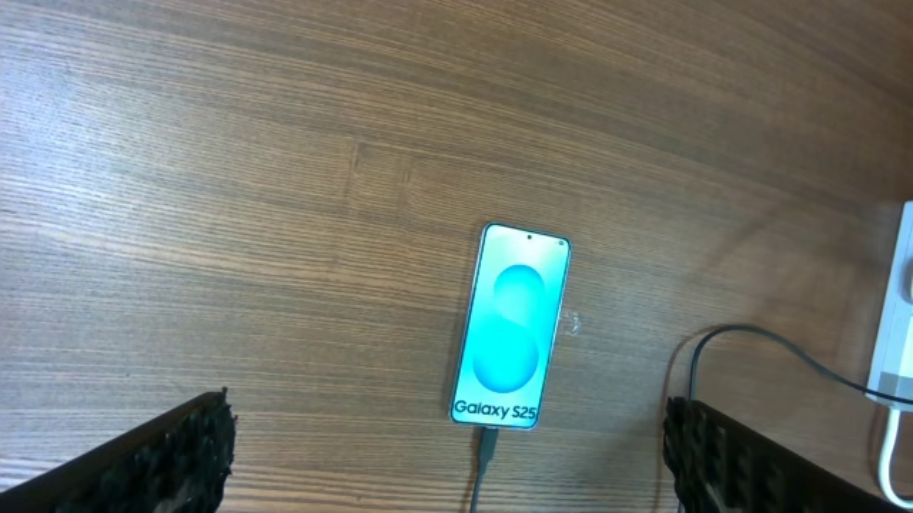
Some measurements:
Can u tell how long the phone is Around 14.6 cm, longest side.
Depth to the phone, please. Somewhere near 33.9 cm.
